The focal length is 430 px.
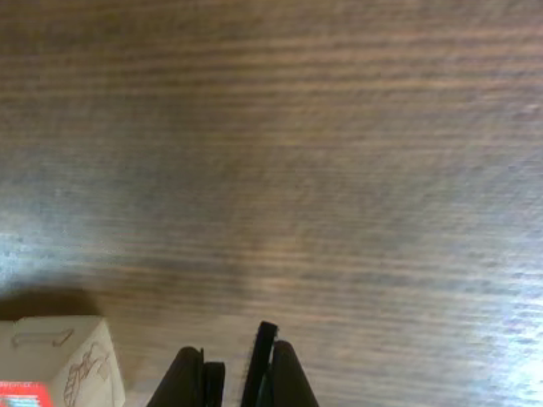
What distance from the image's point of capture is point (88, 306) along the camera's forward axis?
0.395 ft

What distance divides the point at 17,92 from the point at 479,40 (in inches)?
4.23

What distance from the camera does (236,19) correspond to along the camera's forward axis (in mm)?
96

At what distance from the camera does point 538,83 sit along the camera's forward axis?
0.095 m

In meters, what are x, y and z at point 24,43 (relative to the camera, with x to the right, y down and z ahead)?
(-0.062, -0.041, 0.101)

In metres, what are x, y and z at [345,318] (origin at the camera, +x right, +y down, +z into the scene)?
(0.018, 0.029, 0.113)

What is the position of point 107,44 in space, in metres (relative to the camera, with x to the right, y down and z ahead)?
(-0.039, -0.038, 0.099)

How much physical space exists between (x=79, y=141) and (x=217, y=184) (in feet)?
0.125

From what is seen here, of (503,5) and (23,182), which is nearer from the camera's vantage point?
(503,5)

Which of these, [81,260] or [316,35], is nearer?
[316,35]

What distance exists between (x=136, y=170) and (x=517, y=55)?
86 mm

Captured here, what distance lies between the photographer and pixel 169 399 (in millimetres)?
64

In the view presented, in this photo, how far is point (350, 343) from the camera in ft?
0.377

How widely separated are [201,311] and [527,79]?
91 mm

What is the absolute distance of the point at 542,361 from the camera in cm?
11.1

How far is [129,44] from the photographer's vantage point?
99mm

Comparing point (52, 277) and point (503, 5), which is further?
point (52, 277)

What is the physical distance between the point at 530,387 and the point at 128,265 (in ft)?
0.345

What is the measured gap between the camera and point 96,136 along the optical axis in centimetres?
10.6

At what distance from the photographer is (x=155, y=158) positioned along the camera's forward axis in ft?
0.348

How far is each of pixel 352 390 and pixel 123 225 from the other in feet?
0.249
